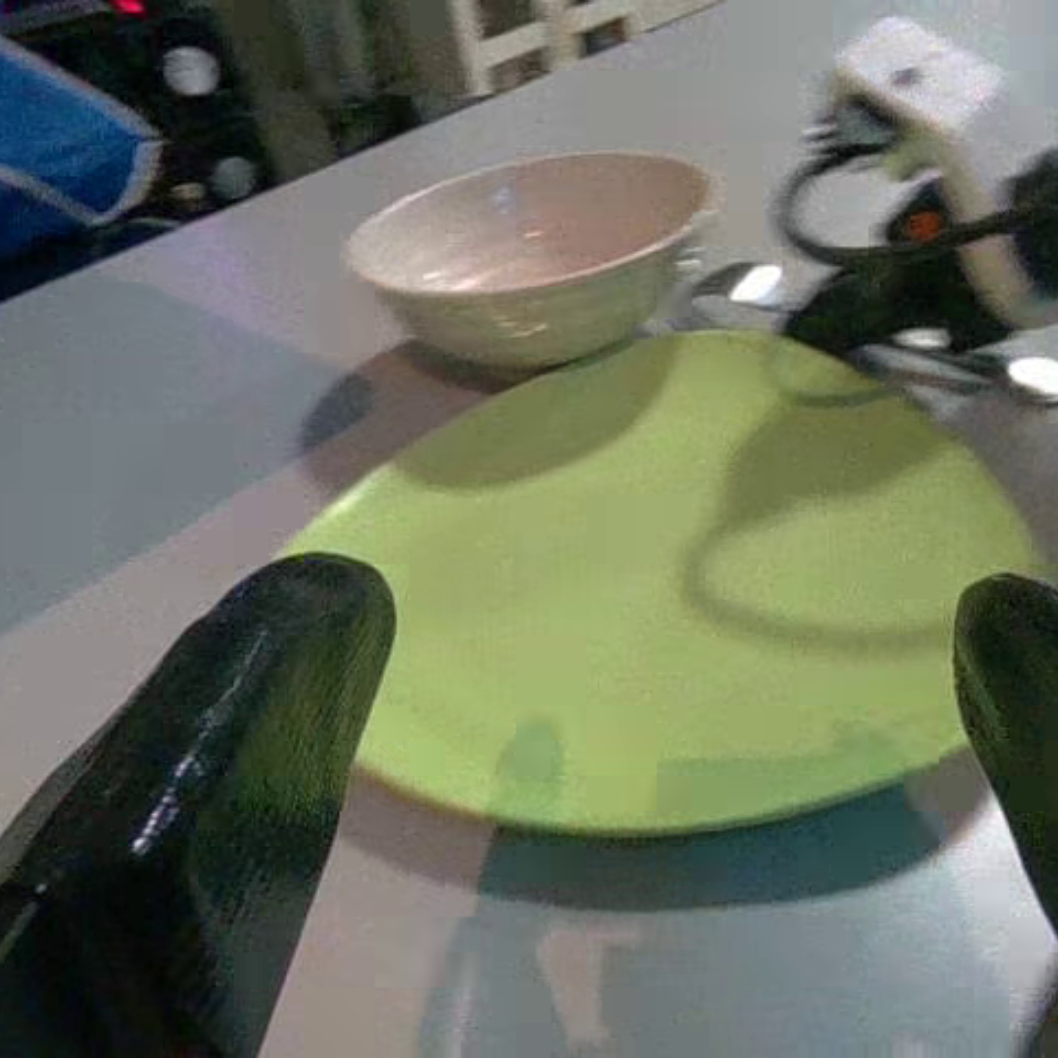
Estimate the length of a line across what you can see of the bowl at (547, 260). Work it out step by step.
Physical size ≈ 12.4 cm
Endpoints: (385, 298), (702, 224)
Apparent size = √((702 - 385)² + (298 - 224)²) = 326 px
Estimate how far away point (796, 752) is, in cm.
21.5
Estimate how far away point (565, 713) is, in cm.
23.9
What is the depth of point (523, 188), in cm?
43.8
